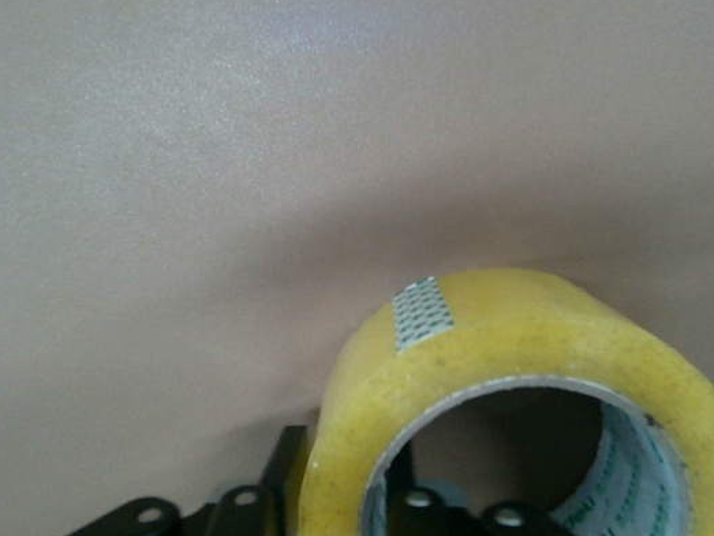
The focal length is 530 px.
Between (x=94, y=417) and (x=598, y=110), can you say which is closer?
(x=598, y=110)

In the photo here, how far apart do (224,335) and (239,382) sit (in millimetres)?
16

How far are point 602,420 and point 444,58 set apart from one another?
0.126 m

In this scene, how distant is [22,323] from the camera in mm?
176

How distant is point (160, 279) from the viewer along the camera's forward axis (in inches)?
6.71

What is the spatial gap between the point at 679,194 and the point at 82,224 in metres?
0.184

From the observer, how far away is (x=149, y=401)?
7.05 inches

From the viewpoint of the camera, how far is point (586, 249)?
15.9 cm

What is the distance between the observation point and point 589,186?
0.155m

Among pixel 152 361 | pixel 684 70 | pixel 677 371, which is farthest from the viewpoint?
pixel 152 361

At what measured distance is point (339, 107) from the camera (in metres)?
0.157

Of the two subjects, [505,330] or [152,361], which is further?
[152,361]

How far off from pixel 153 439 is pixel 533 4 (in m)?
0.182

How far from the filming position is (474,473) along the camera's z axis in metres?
0.176

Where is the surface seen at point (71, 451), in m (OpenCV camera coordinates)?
(-0.098, 0.063, 0.184)

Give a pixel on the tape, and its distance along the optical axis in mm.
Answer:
(531, 417), 171 mm

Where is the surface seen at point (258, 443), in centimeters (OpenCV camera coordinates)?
(-3.3, 5.9, 17.9)

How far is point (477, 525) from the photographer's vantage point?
0.112m
